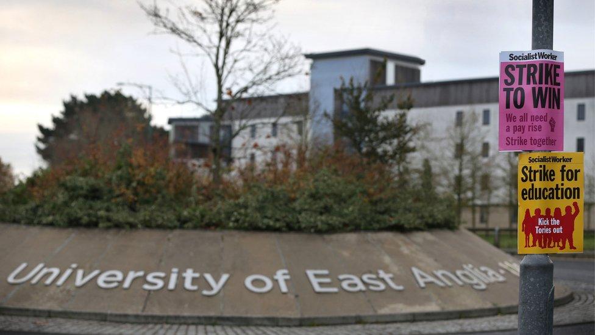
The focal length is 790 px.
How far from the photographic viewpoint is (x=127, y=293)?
42.1 feet

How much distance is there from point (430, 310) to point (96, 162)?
27.8ft

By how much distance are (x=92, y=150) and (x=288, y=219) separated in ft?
18.3

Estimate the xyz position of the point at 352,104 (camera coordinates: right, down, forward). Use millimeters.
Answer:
(1883, -2164, 26828)

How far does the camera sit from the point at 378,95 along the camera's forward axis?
5481cm

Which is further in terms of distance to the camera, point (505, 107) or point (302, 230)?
point (302, 230)

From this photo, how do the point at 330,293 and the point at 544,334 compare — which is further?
the point at 330,293

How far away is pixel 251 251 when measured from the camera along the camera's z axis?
1435 centimetres

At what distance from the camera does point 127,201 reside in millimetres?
16047

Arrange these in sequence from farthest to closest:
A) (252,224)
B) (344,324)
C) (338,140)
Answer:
(338,140) → (252,224) → (344,324)

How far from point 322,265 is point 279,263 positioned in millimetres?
775

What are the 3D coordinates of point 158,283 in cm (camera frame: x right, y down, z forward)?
(-231, 193, 1312)

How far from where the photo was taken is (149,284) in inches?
516

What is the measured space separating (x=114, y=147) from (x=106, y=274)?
856 centimetres

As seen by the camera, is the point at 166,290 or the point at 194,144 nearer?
the point at 166,290

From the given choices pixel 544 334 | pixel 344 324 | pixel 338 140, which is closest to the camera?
pixel 544 334

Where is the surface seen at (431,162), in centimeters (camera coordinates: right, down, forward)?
(836, -30, 4909)

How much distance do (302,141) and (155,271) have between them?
17825mm

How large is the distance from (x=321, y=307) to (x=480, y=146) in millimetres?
42098

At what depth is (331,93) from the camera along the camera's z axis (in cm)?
6831

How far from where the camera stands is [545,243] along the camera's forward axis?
20.4 feet

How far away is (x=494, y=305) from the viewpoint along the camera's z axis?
13914mm

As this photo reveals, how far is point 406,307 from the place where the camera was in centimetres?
1315
